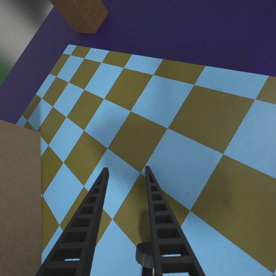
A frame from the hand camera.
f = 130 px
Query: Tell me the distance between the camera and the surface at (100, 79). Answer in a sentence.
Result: The camera is 20.4 cm from the surface at (100, 79).
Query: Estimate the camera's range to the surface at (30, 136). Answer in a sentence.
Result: That's 21.0 cm.
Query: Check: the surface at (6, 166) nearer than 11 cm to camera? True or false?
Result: false
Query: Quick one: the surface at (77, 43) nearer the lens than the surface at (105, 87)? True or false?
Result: false
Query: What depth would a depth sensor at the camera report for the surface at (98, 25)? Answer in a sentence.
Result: Its depth is about 196.6 cm.
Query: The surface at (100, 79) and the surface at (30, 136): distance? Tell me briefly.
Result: 14.1 cm
